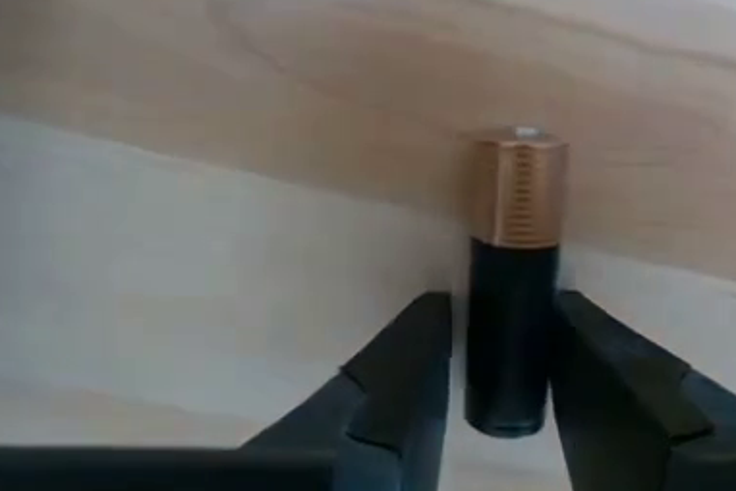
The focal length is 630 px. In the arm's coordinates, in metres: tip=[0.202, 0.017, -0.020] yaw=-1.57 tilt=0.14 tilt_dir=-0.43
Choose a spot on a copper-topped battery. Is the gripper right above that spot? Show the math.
Copper-topped battery: at (512, 281)
Going straight down, the gripper lands at: (490, 325)
Error right in the picture ≈ 0.000 m
Error up in the picture ≈ 0.014 m
Picture right, in the arm's axes = (cos(yaw), sin(yaw)) = (cos(-1.57), sin(-1.57)) = (0.001, -1.000)
Picture up, in the arm's axes = (-sin(yaw), cos(yaw)) = (1.000, 0.001)
Move = error right × picture right + error up × picture up = 0.000 × (0.001, -1.000) + 0.014 × (1.000, 0.001) = (0.014, 0.000) m
Target = tip + move = (0.202, 0.017) + (0.014, 0.000) = (0.216, 0.017) m
Length of the move = √(0.014² + 0.000²) = 0.014 m
Lined up (within 0.02 m)? 0.014 < 0.02, so yes
